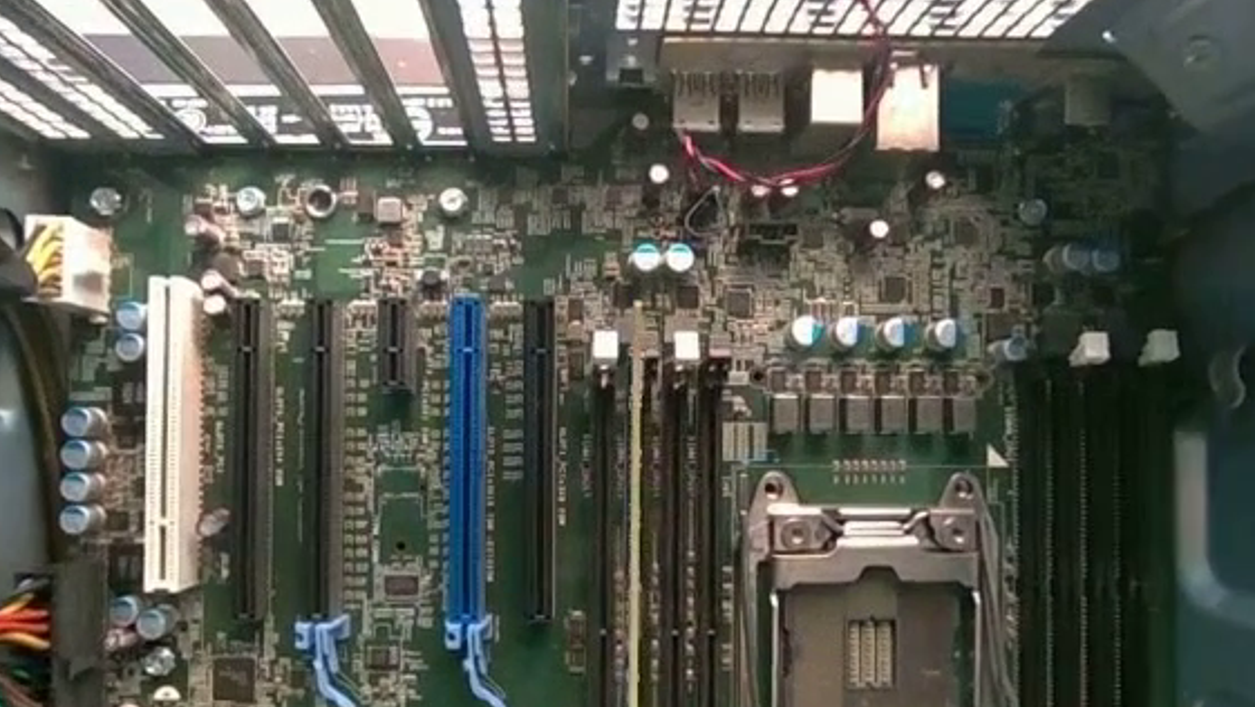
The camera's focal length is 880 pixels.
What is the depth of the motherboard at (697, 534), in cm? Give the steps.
Actual span ≈ 31.5 cm
Opposite edges: (79, 540), (1164, 531)
Apparent span = √((1164 - 79)² + (540 - 531)²) = 1085 px
Distance = focal length × actual span / apparent span = 880 × 31.5 / 1085 = 25.5 cm
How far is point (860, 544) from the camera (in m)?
0.248
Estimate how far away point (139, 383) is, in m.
0.248
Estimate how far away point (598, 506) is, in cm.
25.2
